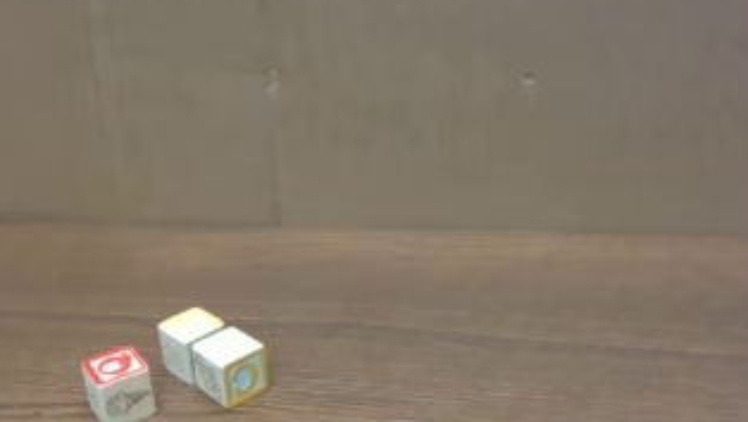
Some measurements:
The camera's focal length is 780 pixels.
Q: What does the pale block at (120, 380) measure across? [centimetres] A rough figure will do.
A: 4 centimeters.
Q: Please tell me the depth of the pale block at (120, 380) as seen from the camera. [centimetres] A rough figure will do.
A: 42 centimeters.
